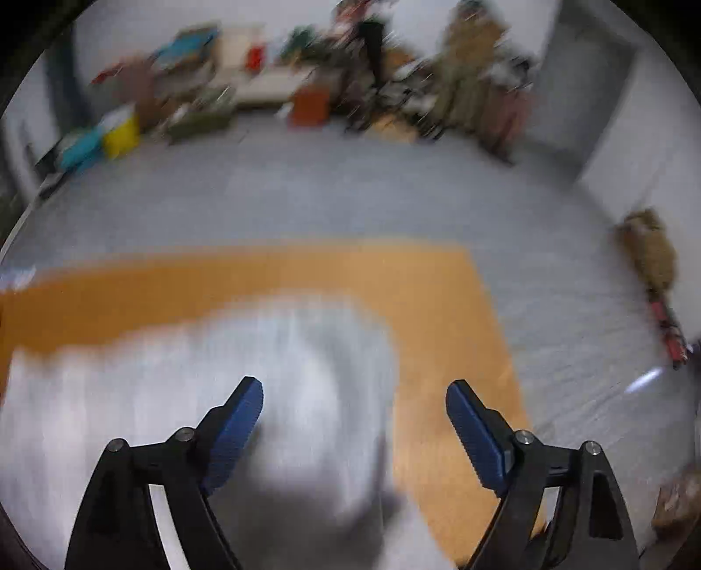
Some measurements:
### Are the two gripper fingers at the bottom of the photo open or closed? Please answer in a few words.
They are open.

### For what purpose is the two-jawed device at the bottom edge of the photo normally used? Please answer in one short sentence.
It is normally used for grasping and holding objects.

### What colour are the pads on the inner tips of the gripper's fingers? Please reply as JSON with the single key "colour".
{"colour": "blue"}

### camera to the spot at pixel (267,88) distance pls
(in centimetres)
152

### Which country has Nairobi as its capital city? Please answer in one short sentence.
Nairobi is the capital city of Kenya.

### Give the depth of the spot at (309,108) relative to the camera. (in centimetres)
152

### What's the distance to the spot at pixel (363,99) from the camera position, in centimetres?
158

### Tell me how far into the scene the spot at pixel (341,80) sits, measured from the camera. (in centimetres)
143

